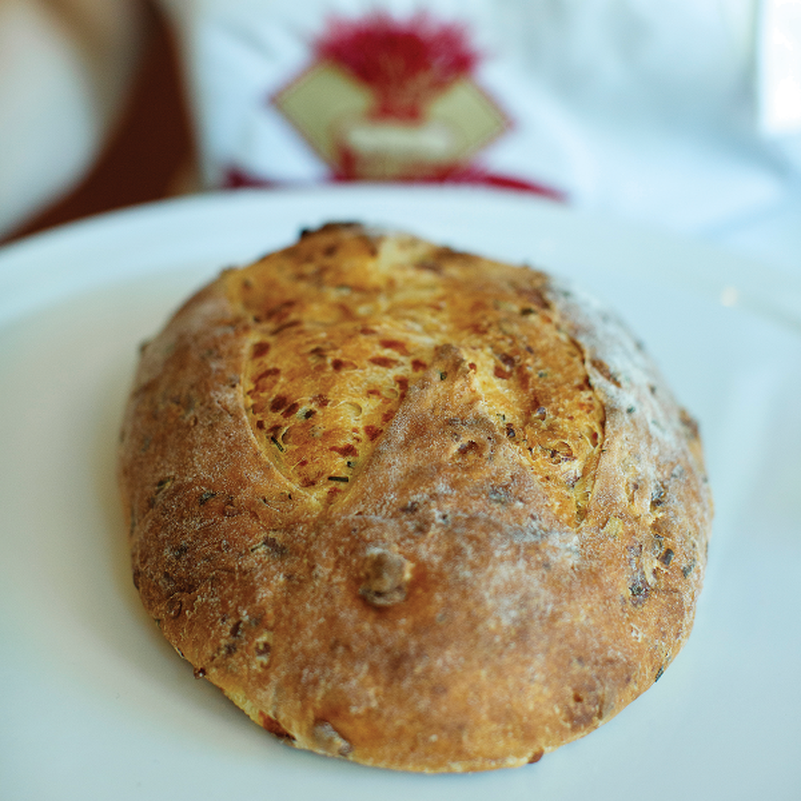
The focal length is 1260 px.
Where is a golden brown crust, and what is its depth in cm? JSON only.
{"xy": [413, 502], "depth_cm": 32.7}
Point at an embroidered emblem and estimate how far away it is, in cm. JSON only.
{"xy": [391, 100], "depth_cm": 56.0}
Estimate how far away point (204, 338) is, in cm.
37.7
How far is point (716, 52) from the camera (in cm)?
54.9
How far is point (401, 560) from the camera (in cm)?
31.9
